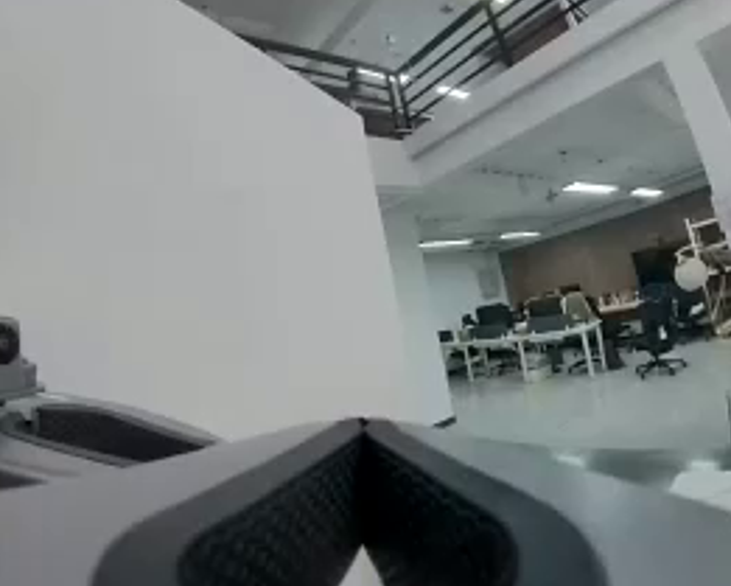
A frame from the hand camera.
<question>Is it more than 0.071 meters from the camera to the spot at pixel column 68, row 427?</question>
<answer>yes</answer>
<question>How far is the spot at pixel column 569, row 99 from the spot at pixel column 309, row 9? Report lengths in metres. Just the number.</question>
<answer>4.16</answer>
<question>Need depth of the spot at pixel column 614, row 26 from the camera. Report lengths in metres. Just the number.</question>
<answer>2.05</answer>
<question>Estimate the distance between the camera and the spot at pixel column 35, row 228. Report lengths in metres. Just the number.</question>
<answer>0.81</answer>
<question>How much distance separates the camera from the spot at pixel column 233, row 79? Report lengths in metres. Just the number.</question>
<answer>1.23</answer>
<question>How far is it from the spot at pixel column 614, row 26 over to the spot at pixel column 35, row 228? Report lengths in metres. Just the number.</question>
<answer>3.01</answer>
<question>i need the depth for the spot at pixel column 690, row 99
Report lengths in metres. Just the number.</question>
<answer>1.89</answer>
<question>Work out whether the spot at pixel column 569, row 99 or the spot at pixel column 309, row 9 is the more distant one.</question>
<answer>spot at pixel column 309, row 9</answer>
